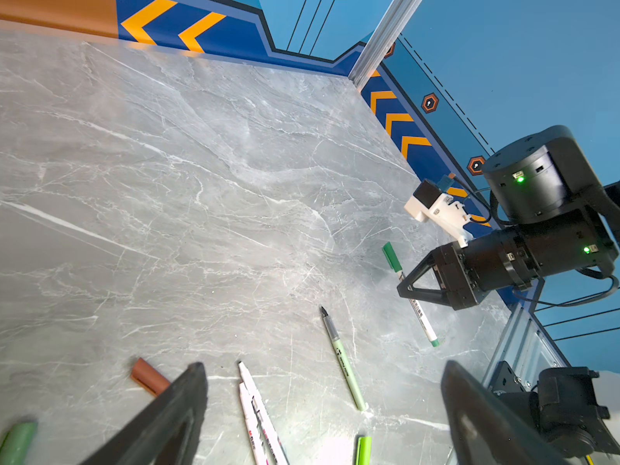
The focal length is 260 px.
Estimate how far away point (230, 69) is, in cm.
49.3
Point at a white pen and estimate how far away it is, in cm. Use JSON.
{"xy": [274, 443], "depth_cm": 25.0}
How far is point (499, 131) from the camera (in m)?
0.598
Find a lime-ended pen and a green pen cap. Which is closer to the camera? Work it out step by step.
Lime-ended pen: pixel (339, 347), depth ≈ 33.1 cm
Green pen cap: pixel (388, 249), depth ≈ 44.0 cm
Comparison: 33.1 < 44.0
Closer: lime-ended pen
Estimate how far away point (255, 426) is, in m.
0.249
